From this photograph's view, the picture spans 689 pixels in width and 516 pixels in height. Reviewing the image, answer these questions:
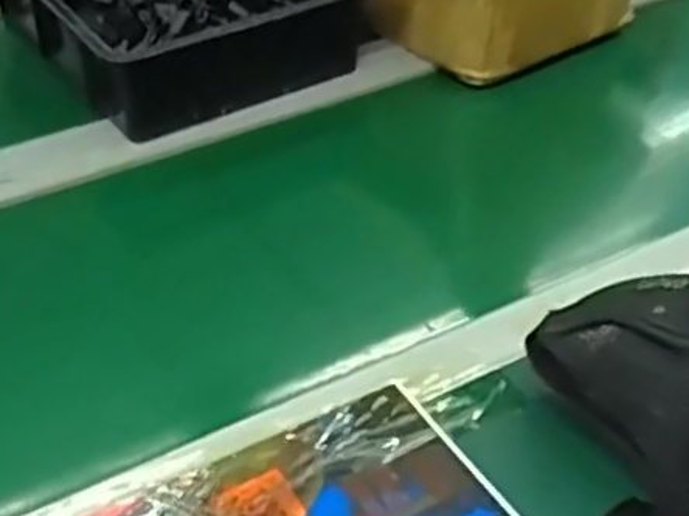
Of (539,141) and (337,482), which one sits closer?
(337,482)

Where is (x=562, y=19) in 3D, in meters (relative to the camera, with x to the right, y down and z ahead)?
(0.202, -0.223, 0.863)

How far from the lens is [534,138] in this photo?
0.94 m

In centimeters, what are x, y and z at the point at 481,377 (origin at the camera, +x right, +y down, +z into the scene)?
(8.2, 7.2, 56.9)

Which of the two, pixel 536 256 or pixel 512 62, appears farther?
pixel 536 256

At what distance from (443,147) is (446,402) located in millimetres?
406

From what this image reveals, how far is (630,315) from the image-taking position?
1.723 feet

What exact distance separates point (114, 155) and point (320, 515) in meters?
0.40

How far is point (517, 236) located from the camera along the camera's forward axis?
0.94 m

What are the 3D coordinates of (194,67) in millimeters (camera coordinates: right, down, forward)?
(-129, -165, 767)

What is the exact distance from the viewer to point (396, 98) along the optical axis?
87.5 cm

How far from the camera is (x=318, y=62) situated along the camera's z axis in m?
0.85

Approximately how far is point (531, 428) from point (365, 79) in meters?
0.42

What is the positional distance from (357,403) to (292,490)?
0.07 m

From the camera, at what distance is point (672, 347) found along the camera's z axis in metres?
0.50

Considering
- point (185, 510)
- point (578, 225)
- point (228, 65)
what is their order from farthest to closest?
point (578, 225) > point (228, 65) > point (185, 510)

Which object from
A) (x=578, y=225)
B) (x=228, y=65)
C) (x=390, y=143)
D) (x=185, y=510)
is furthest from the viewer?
(x=578, y=225)

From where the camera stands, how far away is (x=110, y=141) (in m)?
0.77

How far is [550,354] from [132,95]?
0.41 m

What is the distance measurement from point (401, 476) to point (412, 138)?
17.76 inches

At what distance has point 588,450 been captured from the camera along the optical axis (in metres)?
0.53

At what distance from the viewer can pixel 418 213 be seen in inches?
35.04

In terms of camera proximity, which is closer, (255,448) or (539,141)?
(255,448)
